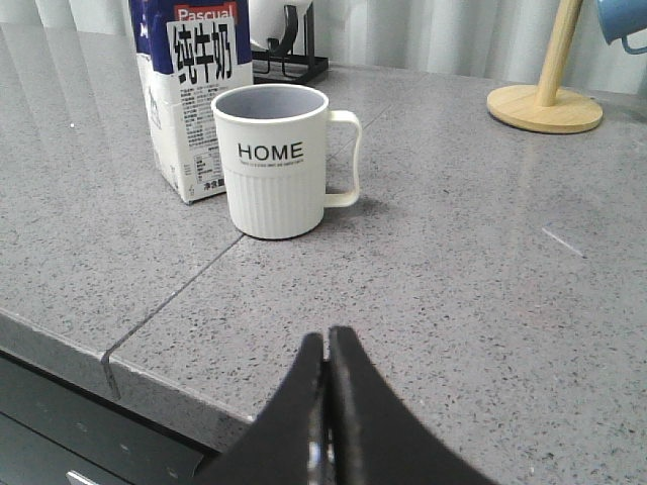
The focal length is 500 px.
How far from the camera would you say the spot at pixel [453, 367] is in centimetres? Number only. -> 27.7
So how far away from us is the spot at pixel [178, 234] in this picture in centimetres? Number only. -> 38.7
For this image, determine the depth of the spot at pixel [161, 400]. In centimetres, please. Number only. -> 27.7
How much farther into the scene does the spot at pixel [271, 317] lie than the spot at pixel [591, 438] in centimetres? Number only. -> 6.9
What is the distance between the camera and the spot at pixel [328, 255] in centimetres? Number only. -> 36.3
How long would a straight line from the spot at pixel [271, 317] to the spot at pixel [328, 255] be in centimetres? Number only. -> 7.4
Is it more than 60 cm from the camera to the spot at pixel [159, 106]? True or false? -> False
